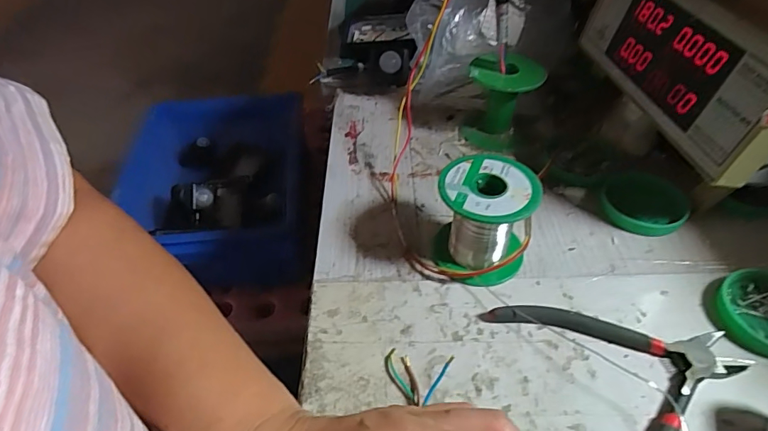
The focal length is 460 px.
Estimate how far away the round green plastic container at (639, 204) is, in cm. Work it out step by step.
Endpoints: (599, 191), (689, 216)
Actual span ≈ 7.7 cm
Span in pixels = √((689 − 599)² + (216 − 191)²) = 93 px
Distance = focal length × actual span ÷ span in pixels = 460 × 7.7 ÷ 93 = 38.1 cm
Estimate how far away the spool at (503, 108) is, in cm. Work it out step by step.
Endpoints: (518, 54), (471, 145)
Actual span ≈ 9.9 cm
Span in pixels = √((518 − 471)² + (145 − 54)²) = 102 px
Distance = focal length × actual span ÷ span in pixels = 460 × 9.9 ÷ 102 = 44.6 cm
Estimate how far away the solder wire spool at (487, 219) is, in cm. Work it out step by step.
Endpoints: (487, 153), (487, 286)
Actual span ≈ 9.8 cm
Span in pixels = 286 − 153 = 133 px
Distance = focal length × actual span ÷ span in pixels = 460 × 9.8 ÷ 133 = 33.9 cm
